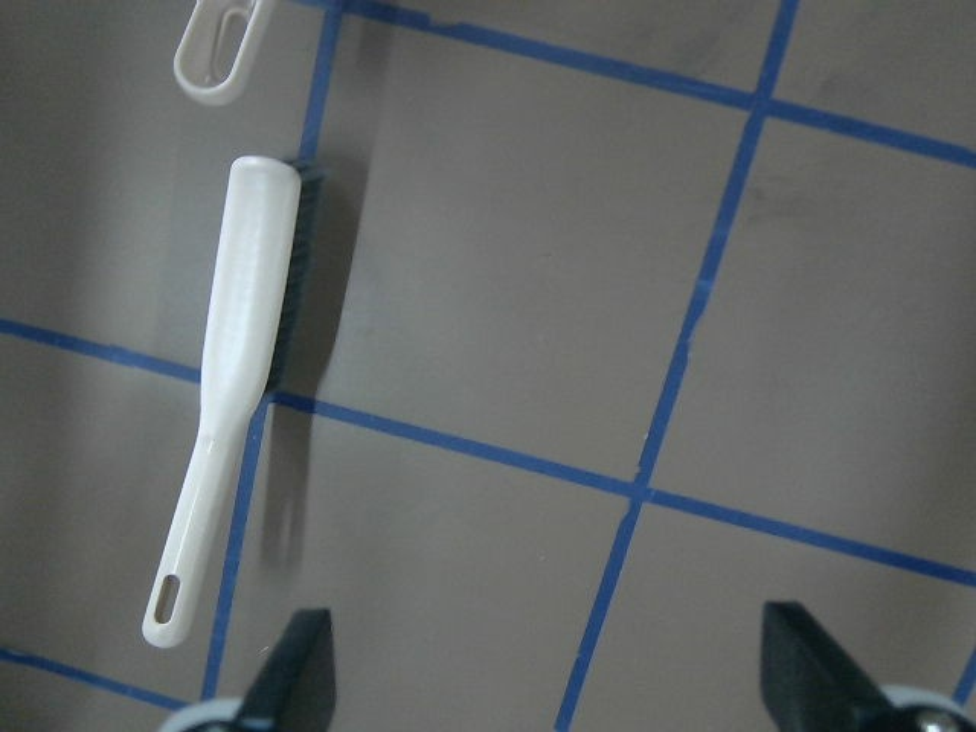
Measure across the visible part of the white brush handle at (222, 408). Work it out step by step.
True size ~ 26.9 cm
Edges: (177, 643), (271, 160)
Size in pixels = sqrt((271 - 177)**2 + (643 - 160)**2) = 492 px
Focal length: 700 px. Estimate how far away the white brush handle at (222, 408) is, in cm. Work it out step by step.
Distance from the camera = focal length * true size / size in pixels = 700 * 26.9 / 492 = 38.3 cm
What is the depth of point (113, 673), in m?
0.497
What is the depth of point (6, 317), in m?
0.448
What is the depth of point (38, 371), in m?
0.454
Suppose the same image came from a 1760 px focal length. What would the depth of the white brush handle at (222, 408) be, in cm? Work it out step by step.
Distance from the camera = focal length * true size / size in pixels = 1760 * 26.9 / 492 = 96.2 cm
